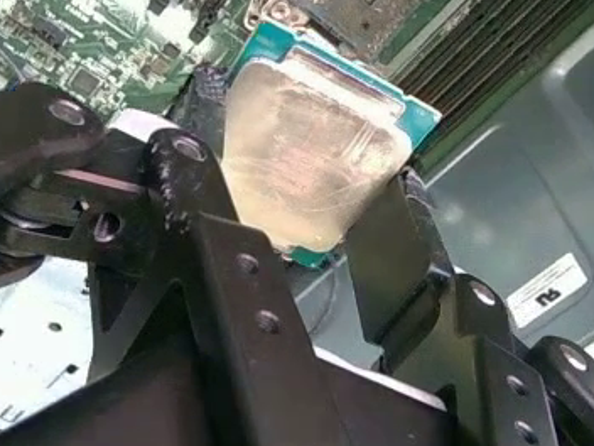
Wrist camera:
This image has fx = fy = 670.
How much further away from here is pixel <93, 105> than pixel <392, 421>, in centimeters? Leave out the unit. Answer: 23.1
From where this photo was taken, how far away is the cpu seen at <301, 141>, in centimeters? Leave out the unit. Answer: 13.8
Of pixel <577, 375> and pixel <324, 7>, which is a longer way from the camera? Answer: pixel <324, 7>
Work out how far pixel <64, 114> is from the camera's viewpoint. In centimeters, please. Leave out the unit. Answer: 10.0
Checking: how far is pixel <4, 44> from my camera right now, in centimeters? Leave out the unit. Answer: 29.7
